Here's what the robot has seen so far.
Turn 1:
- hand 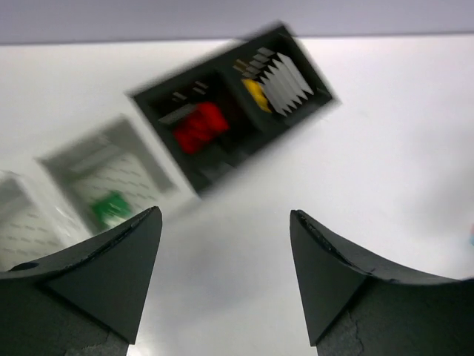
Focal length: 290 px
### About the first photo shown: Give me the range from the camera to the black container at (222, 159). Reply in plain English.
26.3 centimeters or so.

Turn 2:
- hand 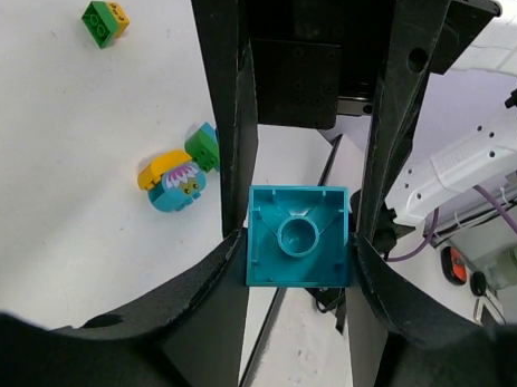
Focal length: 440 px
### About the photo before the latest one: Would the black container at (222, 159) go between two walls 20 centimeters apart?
Yes

